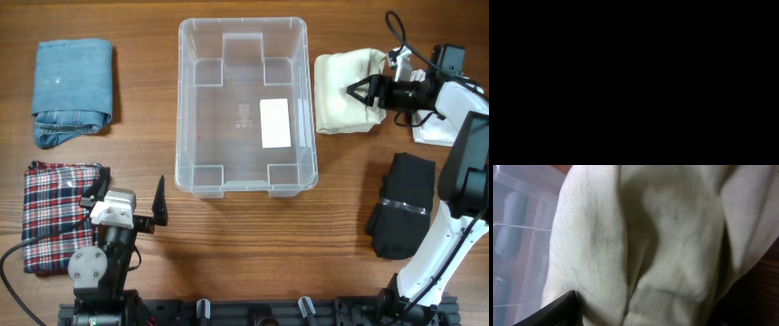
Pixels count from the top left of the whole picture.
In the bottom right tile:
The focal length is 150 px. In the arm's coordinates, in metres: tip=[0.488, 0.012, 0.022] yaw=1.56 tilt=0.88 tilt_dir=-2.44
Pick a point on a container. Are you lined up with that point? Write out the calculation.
Container: pixel (520, 232)
Going straight down, the gripper lands at: (634, 298)
Offset right in the image ≈ -0.329 m
Offset up in the image ≈ 0.103 m
Image right, in the arm's axes = (cos(yaw), sin(yaw)) = (cos(1.56), sin(1.56)) = (0.011, 1.000)
Image up, in the arm's axes = (-sin(yaw), cos(yaw)) = (-1.000, 0.011)
Move = offset right * image right + offset up * image up = -0.329 * (0.011, 1.000) + 0.103 * (-1.000, 0.011) = (-0.107, -0.328) m
Goal = tip + move = (0.488, 0.012) + (-0.107, -0.328) = (0.381, -0.316) m
Distance to move = sqrt((-0.107)^2 + (-0.328)^2) = 0.345 m
Lined up (within 0.02 m)? 0.345 >= 0.02, so no
